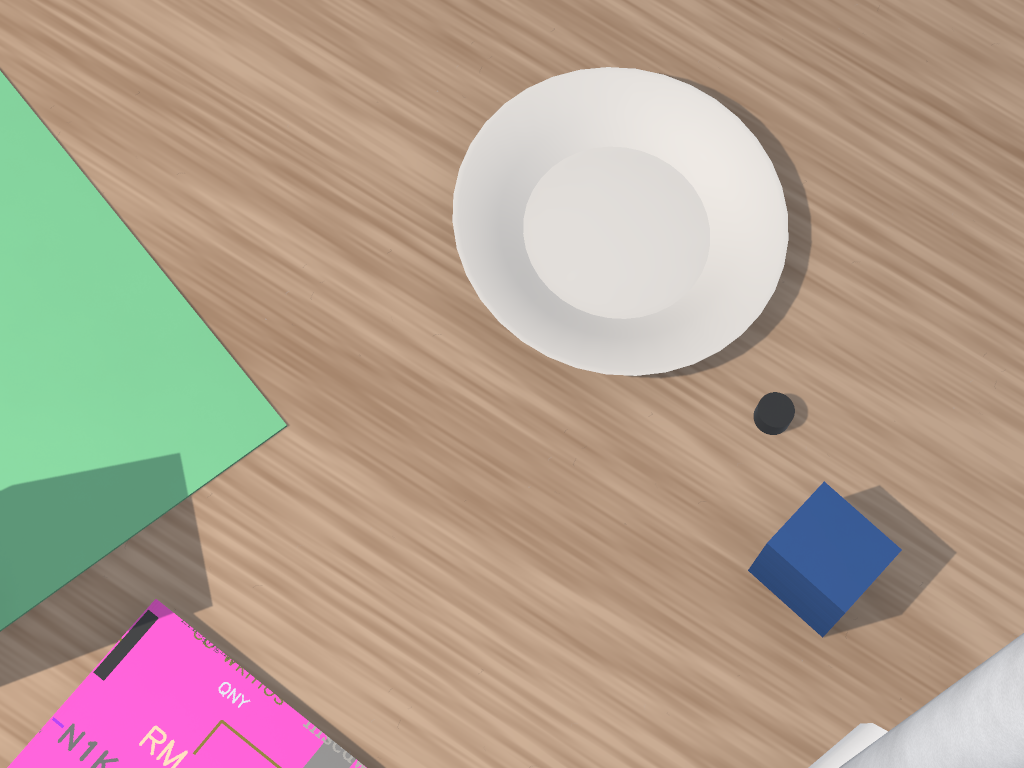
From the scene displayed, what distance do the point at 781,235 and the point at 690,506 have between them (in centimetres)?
14.9

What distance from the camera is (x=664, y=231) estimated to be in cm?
112.2

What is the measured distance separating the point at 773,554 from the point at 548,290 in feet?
0.605

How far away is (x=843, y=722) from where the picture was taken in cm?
104.3

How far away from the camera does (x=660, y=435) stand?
1.087 metres

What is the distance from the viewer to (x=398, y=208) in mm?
1118

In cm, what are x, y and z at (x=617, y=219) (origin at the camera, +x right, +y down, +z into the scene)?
(5.5, -8.5, 112.2)

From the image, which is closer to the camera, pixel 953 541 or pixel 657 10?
pixel 953 541

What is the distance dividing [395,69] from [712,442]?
0.262 metres

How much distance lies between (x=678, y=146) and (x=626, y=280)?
81 mm

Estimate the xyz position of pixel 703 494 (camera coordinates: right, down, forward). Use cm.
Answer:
(9.6, 5.5, 107.8)

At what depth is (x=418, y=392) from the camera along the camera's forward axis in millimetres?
1084

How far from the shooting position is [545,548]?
3.482ft

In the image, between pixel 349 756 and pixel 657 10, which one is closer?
pixel 349 756

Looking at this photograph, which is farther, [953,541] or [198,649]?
[953,541]

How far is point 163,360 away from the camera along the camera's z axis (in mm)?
1076

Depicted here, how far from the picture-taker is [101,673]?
3.306 feet

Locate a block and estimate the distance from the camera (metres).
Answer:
[823, 559], 1.020 metres
